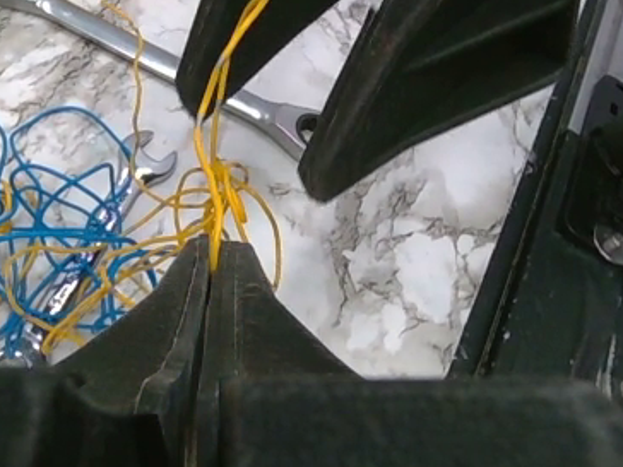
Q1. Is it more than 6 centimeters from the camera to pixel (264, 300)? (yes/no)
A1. Yes.

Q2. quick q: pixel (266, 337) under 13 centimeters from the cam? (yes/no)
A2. Yes.

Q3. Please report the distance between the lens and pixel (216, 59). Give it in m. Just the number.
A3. 0.190

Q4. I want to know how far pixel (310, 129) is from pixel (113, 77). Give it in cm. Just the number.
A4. 11.7

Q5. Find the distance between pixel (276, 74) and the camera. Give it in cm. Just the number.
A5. 41.2

